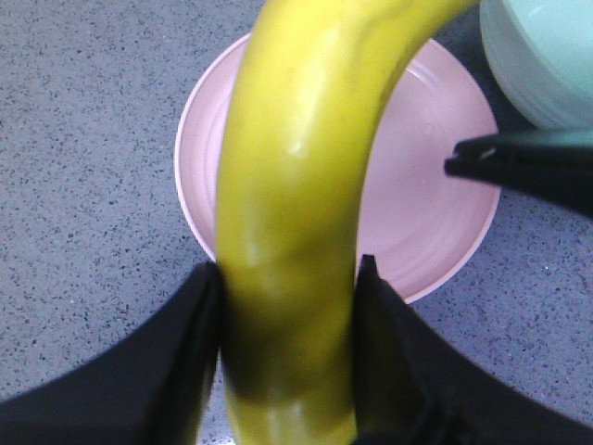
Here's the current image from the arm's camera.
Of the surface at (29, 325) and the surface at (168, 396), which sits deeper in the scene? the surface at (29, 325)
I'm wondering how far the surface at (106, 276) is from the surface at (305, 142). approximately 0.227 m
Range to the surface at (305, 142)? approximately 0.102 m
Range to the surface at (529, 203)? approximately 0.291 m
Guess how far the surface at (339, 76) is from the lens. approximately 0.102 m
